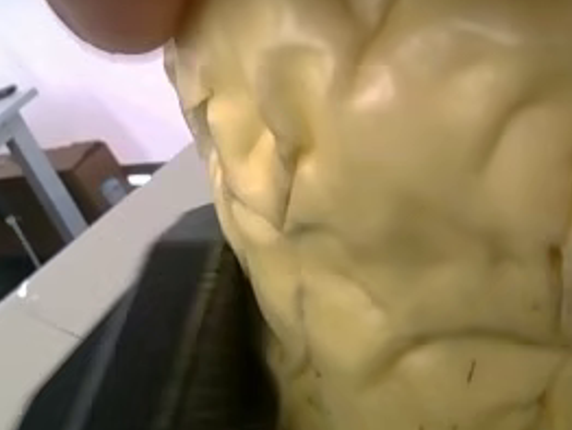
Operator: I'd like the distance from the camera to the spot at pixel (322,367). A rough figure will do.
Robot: 0.07 metres
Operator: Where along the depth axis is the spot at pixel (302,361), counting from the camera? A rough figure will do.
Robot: 0.07 metres
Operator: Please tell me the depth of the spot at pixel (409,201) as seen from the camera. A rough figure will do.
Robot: 0.06 metres
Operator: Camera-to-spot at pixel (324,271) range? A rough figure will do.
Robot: 0.06 metres
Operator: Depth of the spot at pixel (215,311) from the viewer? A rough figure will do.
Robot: 0.07 metres
